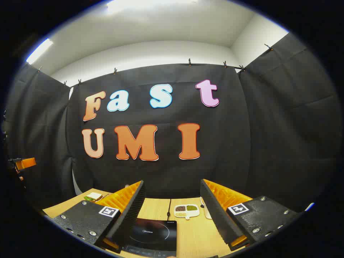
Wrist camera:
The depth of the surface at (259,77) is 68 cm.
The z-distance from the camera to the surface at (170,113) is 86 cm.
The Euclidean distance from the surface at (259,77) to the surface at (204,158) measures 93 cm.
